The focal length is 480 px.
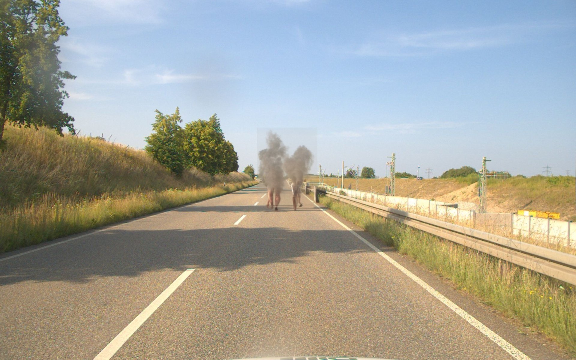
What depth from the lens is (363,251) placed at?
34.4 feet

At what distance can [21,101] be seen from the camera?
19506 millimetres

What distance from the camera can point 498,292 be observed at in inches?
233

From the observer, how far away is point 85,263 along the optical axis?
8.57 metres

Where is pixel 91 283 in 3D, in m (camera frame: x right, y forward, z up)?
(-2.94, 7.06, -1.47)

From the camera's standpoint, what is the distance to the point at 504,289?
6.06 m

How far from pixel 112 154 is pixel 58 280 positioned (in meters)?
28.0

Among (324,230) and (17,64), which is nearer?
(324,230)

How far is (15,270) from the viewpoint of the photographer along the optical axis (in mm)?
8062

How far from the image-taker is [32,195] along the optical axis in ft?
58.1

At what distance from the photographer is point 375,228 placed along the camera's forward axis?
13849mm

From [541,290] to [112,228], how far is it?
12.2m

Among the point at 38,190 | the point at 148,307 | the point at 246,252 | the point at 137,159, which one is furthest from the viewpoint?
the point at 137,159

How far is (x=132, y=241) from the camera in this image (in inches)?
459

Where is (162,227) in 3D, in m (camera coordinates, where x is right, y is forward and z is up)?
(-4.01, 14.93, -1.48)

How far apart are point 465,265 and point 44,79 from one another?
783 inches

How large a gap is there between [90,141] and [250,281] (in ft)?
97.9

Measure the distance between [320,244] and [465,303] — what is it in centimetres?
551

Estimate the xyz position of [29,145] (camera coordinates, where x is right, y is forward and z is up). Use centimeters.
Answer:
(-1252, 2301, 143)

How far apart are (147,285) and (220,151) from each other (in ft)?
224

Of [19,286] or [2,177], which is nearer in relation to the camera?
[19,286]

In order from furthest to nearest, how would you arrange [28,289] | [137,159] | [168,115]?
[168,115]
[137,159]
[28,289]

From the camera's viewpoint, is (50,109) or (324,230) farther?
(50,109)
